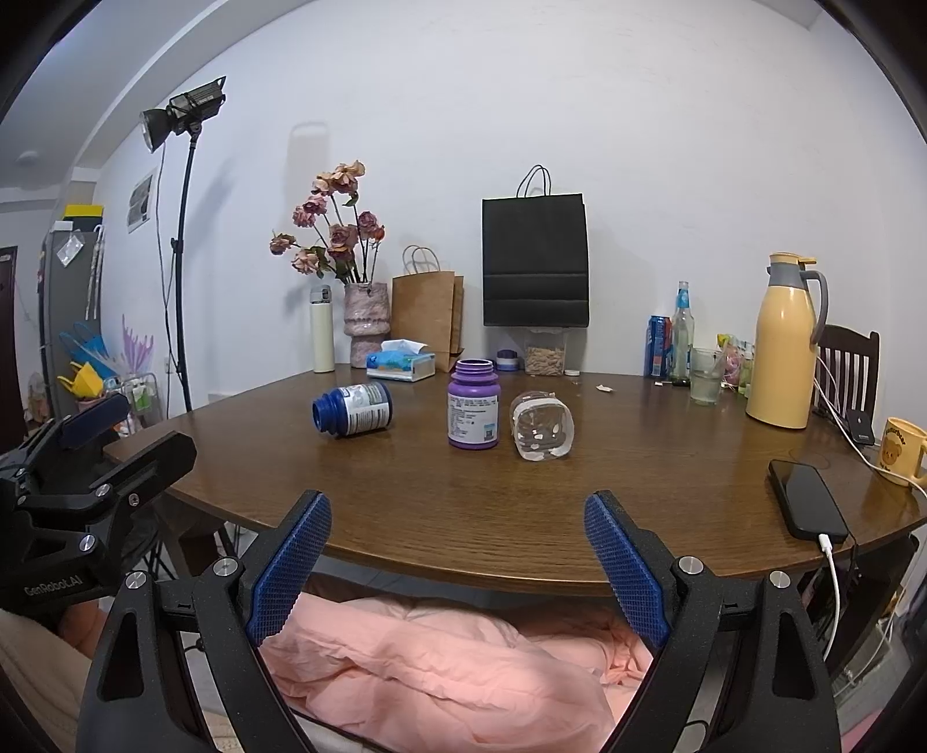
Operator: Would the purple bottle seen at 474,390 fit inside a box that only just holds the flower vase?
Robot: yes
Operator: Photographed from the same distance, which would take up more pixels in the image, the purple bottle seen at 474,390 or the flower vase?
Robot: the flower vase
Operator: Relative to the purple bottle seen at 474,390, does the flower vase belong to the background or the foreground of the shot?
Robot: the background
Operator: Is `depth(the blue bottle seen at 355,409) - depth(the flower vase)` negative or positive?
Robot: negative
